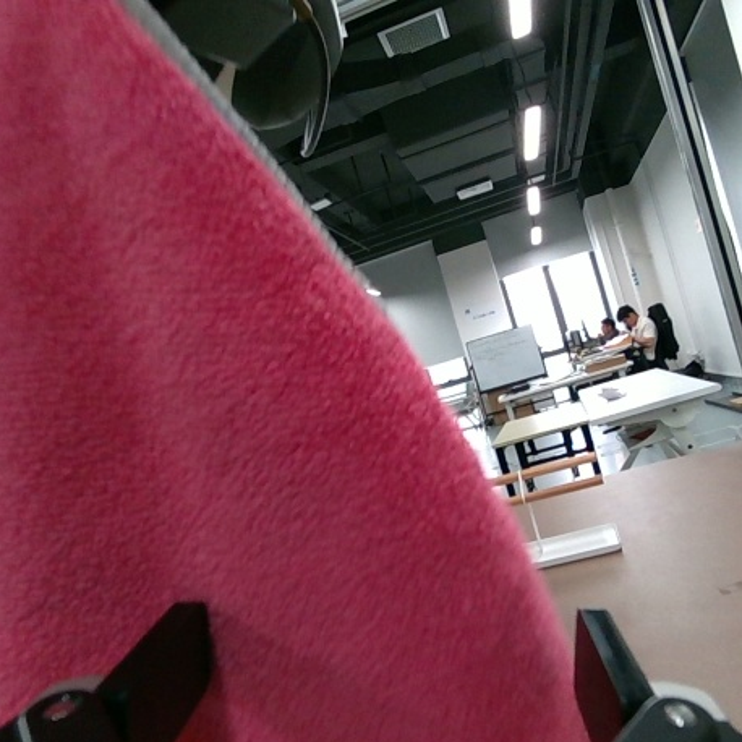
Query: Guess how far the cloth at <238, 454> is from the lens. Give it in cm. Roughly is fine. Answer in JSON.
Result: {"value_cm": 14}
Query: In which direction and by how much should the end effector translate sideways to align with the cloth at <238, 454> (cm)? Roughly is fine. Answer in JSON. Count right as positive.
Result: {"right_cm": -4}
